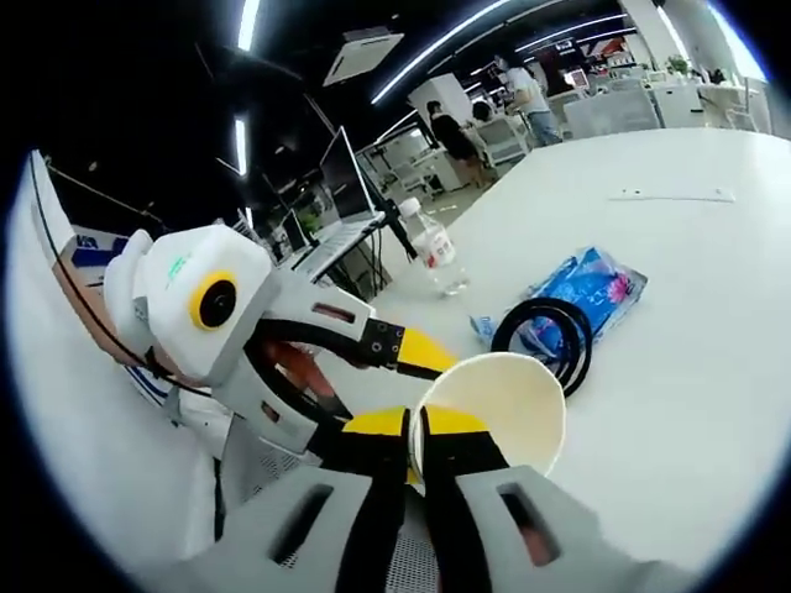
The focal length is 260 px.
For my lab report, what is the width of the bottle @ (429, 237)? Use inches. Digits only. 2.2
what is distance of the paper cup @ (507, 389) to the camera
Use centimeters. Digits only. 10.9
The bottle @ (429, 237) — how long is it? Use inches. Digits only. 7.0
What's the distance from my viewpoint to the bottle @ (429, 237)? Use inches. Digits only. 15.7
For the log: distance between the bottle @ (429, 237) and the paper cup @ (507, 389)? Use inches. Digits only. 12.4
